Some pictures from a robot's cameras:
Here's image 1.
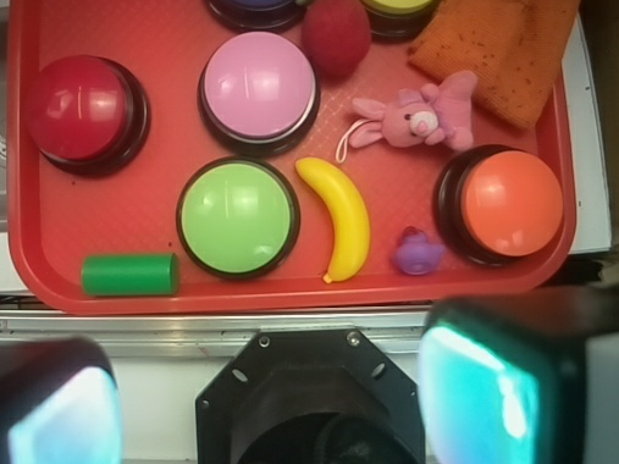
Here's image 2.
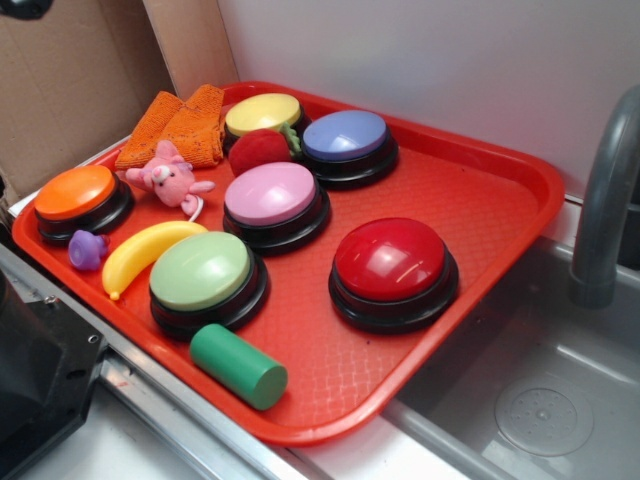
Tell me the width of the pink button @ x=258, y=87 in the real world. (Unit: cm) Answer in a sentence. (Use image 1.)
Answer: A grasp on the pink button @ x=258, y=87 requires a jaw opening of about 8.0 cm.
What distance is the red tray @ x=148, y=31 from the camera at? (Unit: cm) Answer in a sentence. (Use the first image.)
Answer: The z-distance from the camera to the red tray @ x=148, y=31 is 30.2 cm.
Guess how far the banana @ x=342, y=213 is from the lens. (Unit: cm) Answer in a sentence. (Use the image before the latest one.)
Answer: The distance between the lens and the banana @ x=342, y=213 is 27.7 cm.
